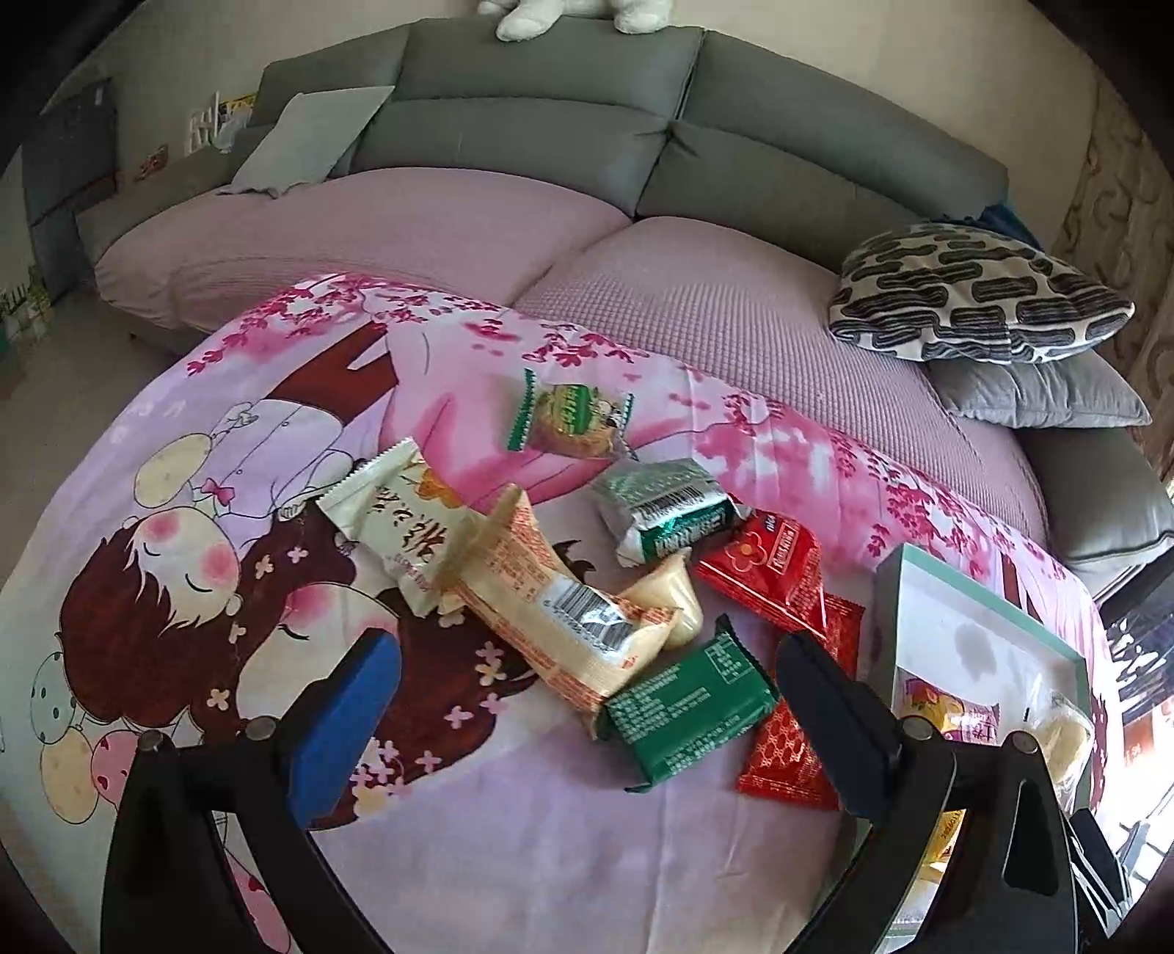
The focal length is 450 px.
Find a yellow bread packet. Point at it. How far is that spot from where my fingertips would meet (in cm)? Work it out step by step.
Where the fingertips would meet: pixel (584, 622), depth ≈ 13.1 cm
Yellow bread packet: pixel (580, 637), depth ≈ 16.7 cm
Forward = object depth − fingertip depth = 16.7 − 13.1 = 3.6 cm
Right of the fingertips ≈ -0.1 cm
Down from the fingertips ≈ 1.5 cm
Straight-line distance = √(forward² + right² + down²) = √(3.6² + (-0.1)² + 1.5²) = 3.9 cm
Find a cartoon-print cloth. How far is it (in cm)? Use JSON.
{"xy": [478, 803], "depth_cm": 15.3}
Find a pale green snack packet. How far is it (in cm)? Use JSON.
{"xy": [658, 508], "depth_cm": 21.3}
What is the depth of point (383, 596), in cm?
20.2
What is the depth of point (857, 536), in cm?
27.2
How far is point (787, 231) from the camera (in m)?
0.685
